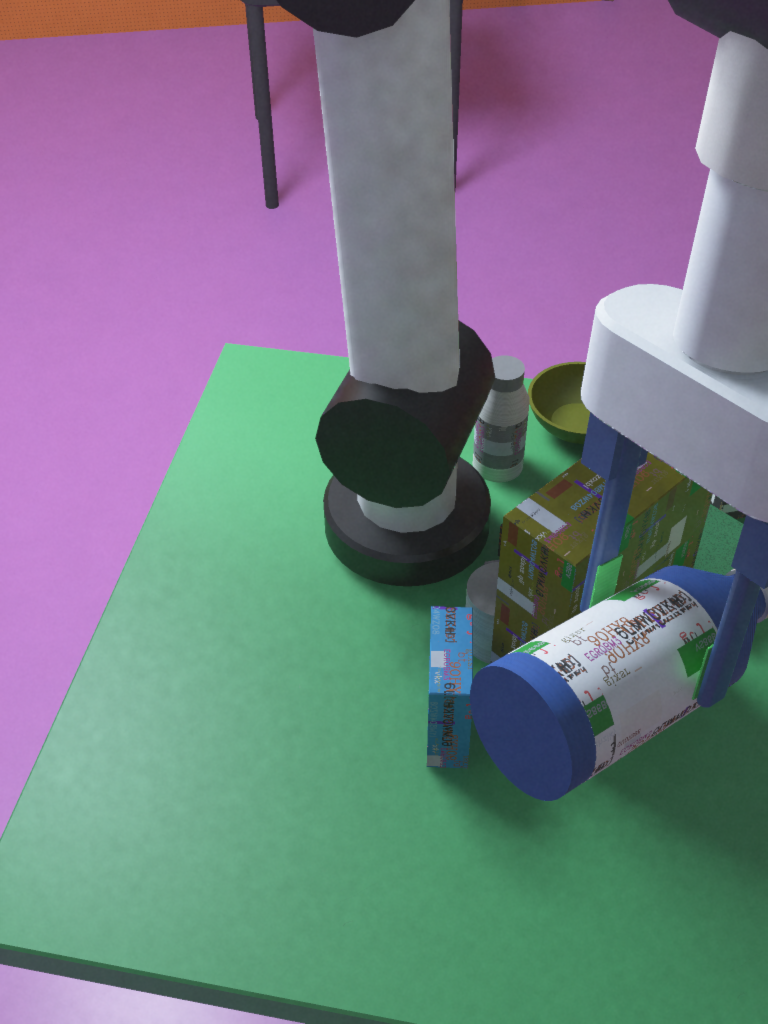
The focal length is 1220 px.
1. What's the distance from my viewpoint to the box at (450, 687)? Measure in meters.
0.769
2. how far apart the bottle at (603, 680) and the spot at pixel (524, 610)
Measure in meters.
0.225
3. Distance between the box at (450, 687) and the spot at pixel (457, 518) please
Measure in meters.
0.202
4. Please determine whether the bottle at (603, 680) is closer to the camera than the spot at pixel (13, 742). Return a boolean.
true
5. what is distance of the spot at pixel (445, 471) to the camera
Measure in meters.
0.844
